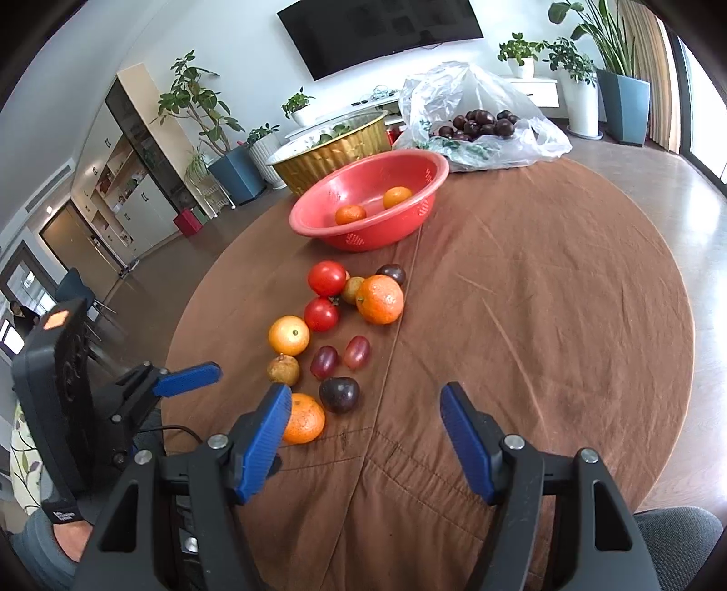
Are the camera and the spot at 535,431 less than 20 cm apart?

yes

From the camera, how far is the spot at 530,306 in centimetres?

Estimated at 18.8 cm.

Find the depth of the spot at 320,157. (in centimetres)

I'd estimate 37.4 cm.

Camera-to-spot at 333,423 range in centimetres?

It's 19.0 cm away.

